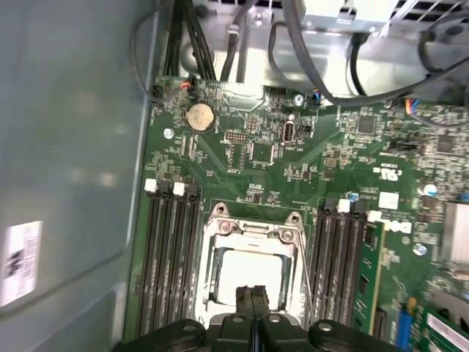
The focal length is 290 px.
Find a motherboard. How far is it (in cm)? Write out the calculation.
Location: (275, 188)
Endpoints: (139, 209), (455, 220)
Apparent size = sqrt((455 - 139)**2 + (220 - 209)**2) = 316 px
Real size ~ 22.9 cm
Distance from the camera = focal length * real size / apparent size = 290 * 22.9 / 316 = 21.0 cm
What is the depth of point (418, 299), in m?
0.206
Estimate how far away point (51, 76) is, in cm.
11.7
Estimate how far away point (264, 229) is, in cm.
21.0
